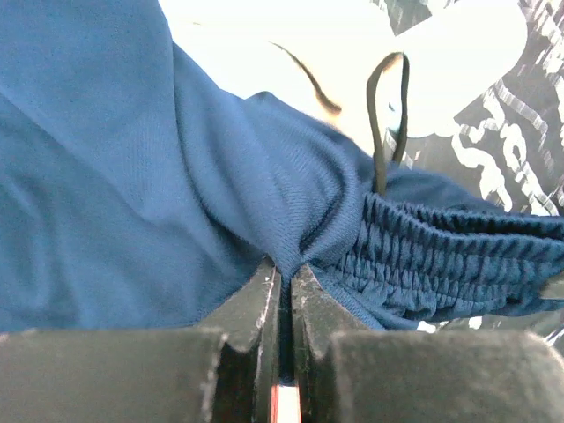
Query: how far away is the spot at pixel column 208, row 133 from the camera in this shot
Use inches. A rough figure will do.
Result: Its depth is about 7 in.
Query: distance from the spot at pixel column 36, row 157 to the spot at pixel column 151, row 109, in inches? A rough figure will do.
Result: ~3 in
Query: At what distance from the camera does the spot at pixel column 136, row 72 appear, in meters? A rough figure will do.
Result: 0.18 m or so.
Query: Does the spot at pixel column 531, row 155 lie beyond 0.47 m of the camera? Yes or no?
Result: No.
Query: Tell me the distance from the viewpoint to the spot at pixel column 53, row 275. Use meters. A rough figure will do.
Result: About 0.20 m.
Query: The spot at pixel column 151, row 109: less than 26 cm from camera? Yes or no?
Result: Yes.
